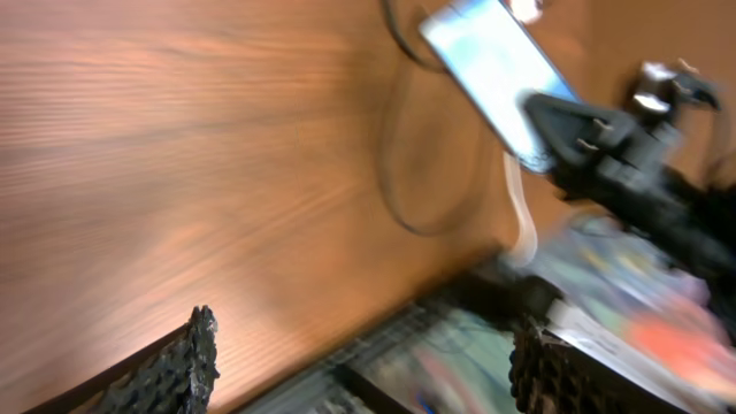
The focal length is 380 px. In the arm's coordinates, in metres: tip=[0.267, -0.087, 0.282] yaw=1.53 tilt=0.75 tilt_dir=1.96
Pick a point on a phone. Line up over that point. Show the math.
Phone: at (497, 62)
Going straight down, the gripper lands at: (142, 200)
Gap right in the image ≈ 0.256 m
Gap up in the image ≈ 0.124 m
Image right, in the arm's axes = (cos(yaw), sin(yaw)) = (cos(1.53), sin(1.53)) = (0.041, 0.999)
Image up, in the arm's axes = (-sin(yaw), cos(yaw)) = (-0.999, 0.041)
Move = gap right * image right + gap up * image up = 0.256 * (0.041, 0.999) + 0.124 * (-0.999, 0.041) = (-0.113, 0.261) m
Target = tip + move = (0.267, -0.087) + (-0.113, 0.261) = (0.154, 0.174) m
Length of the move = sqrt((-0.113)^2 + 0.261^2) = 0.284 m
Lined up before moving (within 0.02 m)? 0.284 >= 0.02, so no
